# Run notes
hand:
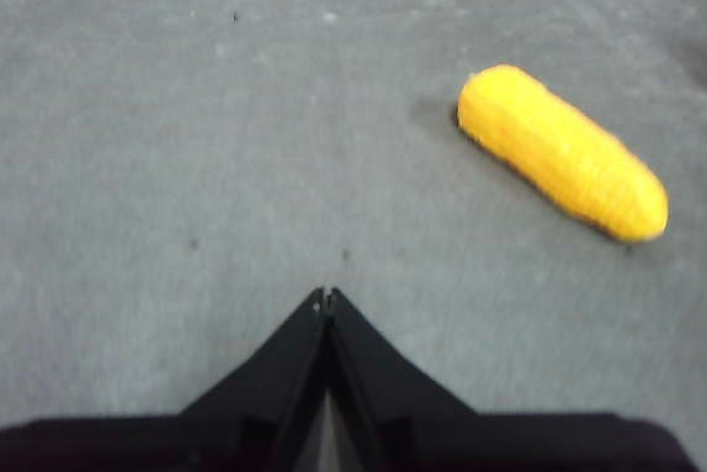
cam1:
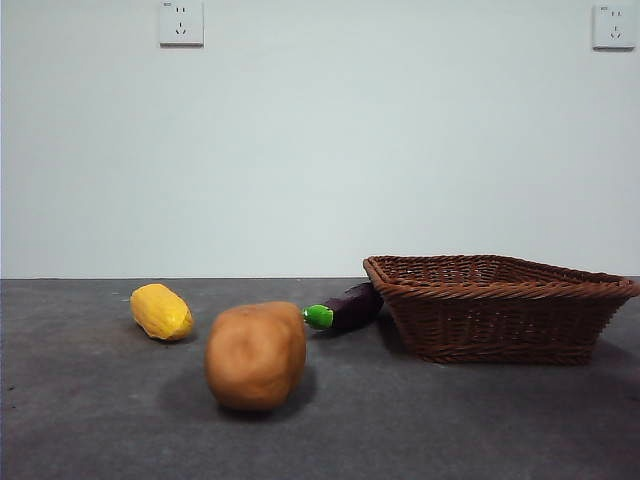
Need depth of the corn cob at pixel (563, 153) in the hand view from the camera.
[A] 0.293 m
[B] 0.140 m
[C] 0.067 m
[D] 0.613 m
[A] 0.293 m
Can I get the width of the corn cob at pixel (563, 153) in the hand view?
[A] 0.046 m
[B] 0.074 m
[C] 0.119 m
[A] 0.046 m
